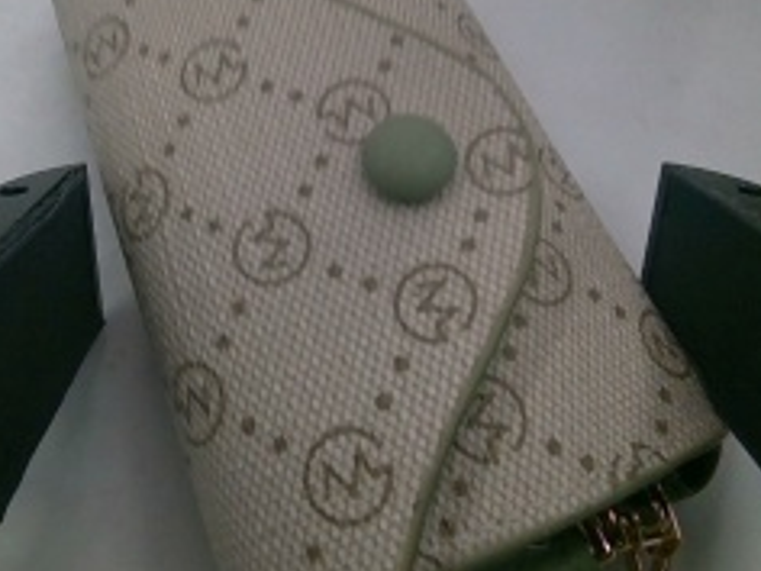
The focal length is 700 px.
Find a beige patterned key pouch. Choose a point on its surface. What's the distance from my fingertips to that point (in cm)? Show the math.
Where the fingertips would meet: pixel (366, 243), depth: about 11.4 cm
Beige patterned key pouch: pixel (436, 391), depth: about 6.7 cm
Forward = object depth - fingertip depth = 6.7 - 11.4 = -4.7 cm
Right of the fingertips: about 0.3 cm
Down from the fingertips: about 1.1 cm
Distance = sqrt(forward^2 + right^2 + down^2) = sqrt((-4.7)^2 + 0.3^2 + 1.1^2) = 4.8 cm
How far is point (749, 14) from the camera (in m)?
0.14
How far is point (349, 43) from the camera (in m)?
0.09
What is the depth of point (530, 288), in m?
0.08
